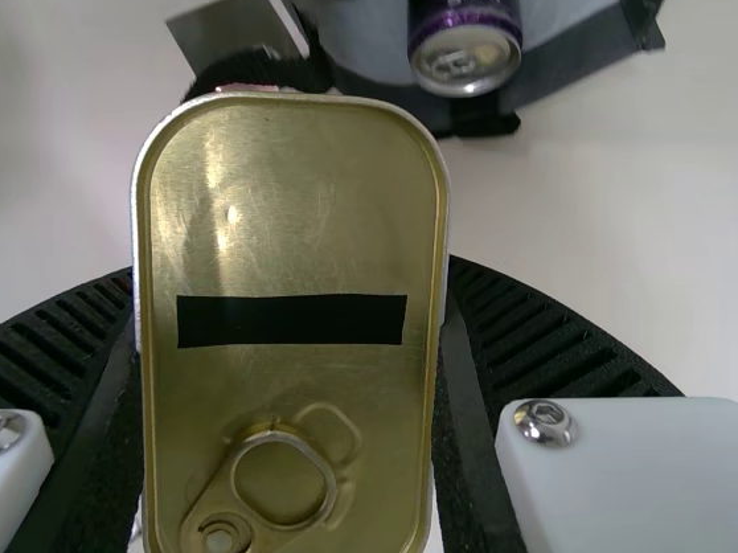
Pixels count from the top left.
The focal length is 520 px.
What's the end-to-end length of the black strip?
40 mm
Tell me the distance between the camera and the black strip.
93 mm
